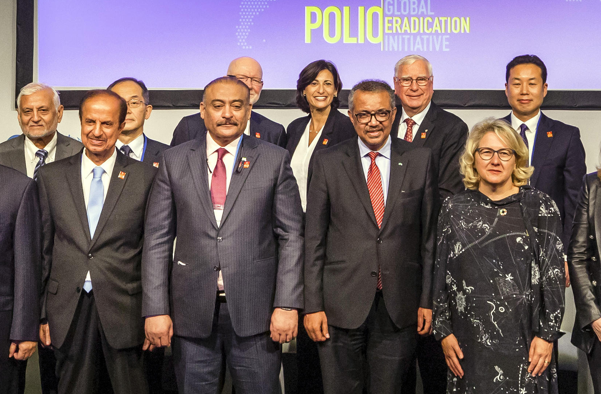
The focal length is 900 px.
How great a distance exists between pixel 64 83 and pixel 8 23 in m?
0.71

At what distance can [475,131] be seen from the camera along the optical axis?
2.91m

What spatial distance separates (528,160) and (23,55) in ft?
11.1

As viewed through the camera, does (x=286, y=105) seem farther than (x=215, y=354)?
Yes

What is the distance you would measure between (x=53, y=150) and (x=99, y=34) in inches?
59.4

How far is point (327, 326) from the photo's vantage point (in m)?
3.32

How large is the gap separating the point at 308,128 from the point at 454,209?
54.2 inches

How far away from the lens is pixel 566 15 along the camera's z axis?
195 inches

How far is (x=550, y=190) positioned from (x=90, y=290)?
6.08ft

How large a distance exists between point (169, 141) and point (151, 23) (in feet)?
2.33

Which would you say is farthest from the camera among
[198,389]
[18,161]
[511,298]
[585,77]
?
[585,77]

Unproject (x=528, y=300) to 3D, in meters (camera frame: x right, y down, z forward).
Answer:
(0.74, 0.34, 2.90)

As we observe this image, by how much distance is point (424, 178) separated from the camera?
10.6 feet

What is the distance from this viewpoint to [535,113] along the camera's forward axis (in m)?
3.77

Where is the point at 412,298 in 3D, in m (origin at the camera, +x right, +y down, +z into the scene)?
(0.40, 0.36, 3.24)

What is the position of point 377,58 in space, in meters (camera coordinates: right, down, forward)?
(0.44, -0.79, 5.10)

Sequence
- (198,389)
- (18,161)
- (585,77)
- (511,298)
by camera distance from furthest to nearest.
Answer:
(585,77)
(18,161)
(198,389)
(511,298)

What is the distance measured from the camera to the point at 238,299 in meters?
3.27

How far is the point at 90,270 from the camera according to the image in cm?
335

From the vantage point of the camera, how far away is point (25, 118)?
13.3 ft

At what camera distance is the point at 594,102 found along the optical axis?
497 centimetres

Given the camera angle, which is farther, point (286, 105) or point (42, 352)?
point (286, 105)

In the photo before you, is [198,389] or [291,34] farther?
[291,34]
